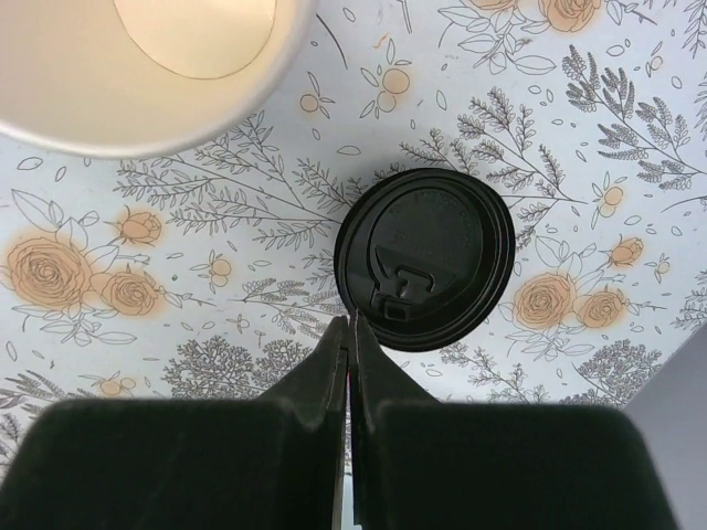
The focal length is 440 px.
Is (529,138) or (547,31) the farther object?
(529,138)

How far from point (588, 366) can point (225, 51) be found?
284mm

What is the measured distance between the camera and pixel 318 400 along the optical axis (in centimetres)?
7.8

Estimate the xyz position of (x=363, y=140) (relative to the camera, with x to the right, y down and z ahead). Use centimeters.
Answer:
(0.5, -6.4, 21.5)

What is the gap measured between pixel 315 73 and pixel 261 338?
14.7 centimetres

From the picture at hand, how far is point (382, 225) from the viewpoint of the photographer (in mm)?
218

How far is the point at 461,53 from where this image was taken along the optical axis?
203 mm

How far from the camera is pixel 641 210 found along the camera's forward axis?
246 millimetres

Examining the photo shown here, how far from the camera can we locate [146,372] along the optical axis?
25.7cm

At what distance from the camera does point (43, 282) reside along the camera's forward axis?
0.747 feet

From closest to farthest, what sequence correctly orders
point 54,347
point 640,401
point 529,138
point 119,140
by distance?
1. point 119,140
2. point 529,138
3. point 54,347
4. point 640,401

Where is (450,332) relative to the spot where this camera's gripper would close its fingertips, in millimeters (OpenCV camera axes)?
(52, 14, 79)

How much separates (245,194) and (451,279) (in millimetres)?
115

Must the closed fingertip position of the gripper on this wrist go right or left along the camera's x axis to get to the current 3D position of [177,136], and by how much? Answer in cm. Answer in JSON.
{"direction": "left", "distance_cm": 3.4}

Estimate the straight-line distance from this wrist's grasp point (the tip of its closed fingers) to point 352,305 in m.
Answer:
0.077

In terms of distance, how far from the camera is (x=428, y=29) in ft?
0.647

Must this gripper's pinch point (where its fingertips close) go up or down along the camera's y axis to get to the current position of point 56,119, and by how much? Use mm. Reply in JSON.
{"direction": "up", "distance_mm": 51}

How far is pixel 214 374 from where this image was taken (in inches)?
10.35

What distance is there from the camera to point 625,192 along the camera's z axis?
9.45 inches

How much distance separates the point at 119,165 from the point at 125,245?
4.2cm

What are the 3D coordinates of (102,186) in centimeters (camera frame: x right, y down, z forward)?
(-12.3, -4.1, 21.1)

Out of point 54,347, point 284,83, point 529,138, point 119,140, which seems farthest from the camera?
point 54,347

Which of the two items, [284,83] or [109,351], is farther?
[109,351]

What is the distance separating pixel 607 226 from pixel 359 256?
147 millimetres

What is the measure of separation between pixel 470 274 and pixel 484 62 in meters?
0.104

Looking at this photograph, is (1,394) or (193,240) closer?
(193,240)

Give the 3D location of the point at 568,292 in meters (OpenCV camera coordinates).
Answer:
(0.131, 0.014, 0.264)
